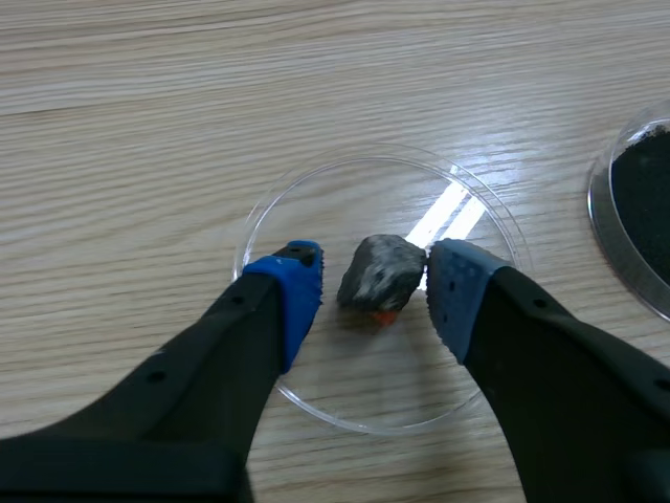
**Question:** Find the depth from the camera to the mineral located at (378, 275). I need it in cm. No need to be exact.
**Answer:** 12

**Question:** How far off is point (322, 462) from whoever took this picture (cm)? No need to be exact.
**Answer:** 11

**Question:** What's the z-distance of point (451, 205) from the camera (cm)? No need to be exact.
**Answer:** 14

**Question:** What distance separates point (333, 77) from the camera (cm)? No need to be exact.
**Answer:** 16

